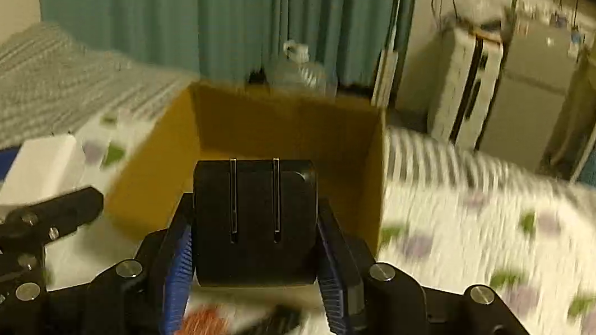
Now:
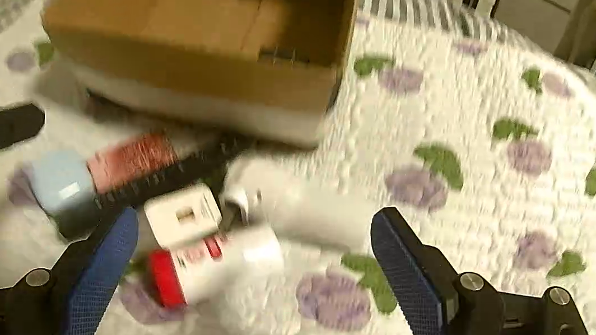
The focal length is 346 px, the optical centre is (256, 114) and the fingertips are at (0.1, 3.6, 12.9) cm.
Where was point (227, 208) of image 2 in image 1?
out of view
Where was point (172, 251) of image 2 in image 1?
out of view
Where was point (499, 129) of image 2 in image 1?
[496, 279]
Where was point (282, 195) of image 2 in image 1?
out of view
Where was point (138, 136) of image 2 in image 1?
[194, 311]
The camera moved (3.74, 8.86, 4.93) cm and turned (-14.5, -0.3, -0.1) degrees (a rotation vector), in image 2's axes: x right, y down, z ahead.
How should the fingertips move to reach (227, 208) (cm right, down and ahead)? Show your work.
Match in image 1: out of view, so can't triangulate
Depth ≈ 21.3 cm
Right of the camera = (x - centre x) × depth / focal length = (227 - 256) × 21.3 / 346 = -1.8 cm
Down from the camera = (y - centre y) × depth / focal length = (208 - 114) × 21.3 / 346 = 5.8 cm
From the fingertips = (right, down, depth) - fingertips = (-1.8, 5.8, 21.3) - (0.1, 3.6, 12.9) = (-1.9, 2.2, 8.4) cm
Between the fingers? no
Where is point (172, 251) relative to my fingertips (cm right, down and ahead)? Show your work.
Match in image 1: out of view, so can't triangulate
Depth ≈ 18.1 cm
Right of the camera ≈ -4.7 cm
Down from the camera ≈ 7.7 cm
From the fingertips = (right, down, depth) - fingertips = (-4.7, 7.7, 18.1) - (0.1, 3.6, 12.9) = (-4.8, 4.1, 5.2) cm
Between the fingers? no
